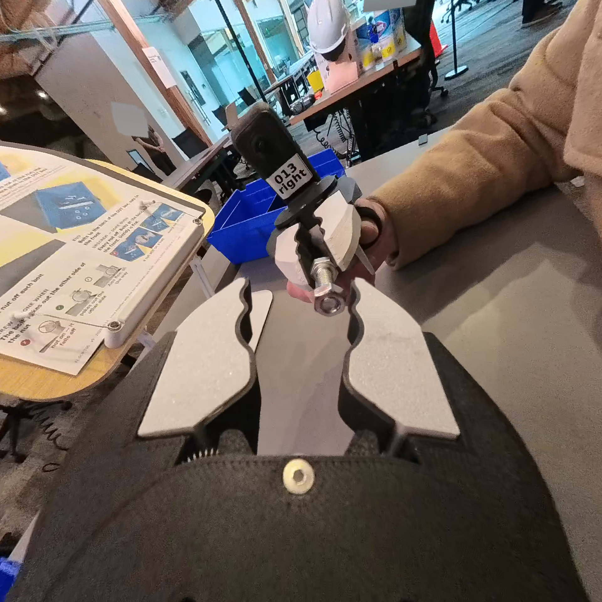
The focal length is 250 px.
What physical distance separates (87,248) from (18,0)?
5648mm

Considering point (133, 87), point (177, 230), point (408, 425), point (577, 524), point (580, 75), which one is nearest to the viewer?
point (408, 425)

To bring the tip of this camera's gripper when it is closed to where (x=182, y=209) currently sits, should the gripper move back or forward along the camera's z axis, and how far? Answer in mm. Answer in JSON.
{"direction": "forward", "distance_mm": 259}

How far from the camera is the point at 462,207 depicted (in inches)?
12.37

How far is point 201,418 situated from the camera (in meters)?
0.063

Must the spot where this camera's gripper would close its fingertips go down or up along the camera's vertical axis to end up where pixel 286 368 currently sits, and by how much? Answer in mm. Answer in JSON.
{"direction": "down", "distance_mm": 104}

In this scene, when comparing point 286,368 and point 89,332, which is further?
point 286,368

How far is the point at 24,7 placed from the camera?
3.190m

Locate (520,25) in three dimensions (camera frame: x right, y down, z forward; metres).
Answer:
(2.666, -3.338, 3.061)

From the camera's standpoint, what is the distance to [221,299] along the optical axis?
4.22 inches

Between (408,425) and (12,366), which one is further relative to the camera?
(12,366)

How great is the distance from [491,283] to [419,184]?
0.481 ft

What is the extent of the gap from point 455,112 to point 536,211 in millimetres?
2832

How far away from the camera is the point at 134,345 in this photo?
2252mm

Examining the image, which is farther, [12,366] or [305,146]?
[305,146]

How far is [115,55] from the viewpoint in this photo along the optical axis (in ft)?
14.714

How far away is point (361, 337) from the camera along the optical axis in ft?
0.290

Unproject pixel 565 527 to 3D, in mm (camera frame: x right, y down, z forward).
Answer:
(173, 148, 165)

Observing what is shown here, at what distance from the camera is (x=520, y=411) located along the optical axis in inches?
8.35

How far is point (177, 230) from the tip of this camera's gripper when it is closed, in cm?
30.6

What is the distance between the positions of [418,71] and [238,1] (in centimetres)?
557.7

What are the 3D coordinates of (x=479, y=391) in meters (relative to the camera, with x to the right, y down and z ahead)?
(0.049, 0.025, 0.070)

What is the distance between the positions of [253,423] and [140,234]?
29.6cm

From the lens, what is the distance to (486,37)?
11.007 ft

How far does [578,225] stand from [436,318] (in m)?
0.195

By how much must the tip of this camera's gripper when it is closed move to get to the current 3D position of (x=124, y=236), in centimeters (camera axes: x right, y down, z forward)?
(-23.7, -7.6, 19.7)

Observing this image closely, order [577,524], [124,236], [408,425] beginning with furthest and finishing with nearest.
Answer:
1. [124,236]
2. [577,524]
3. [408,425]
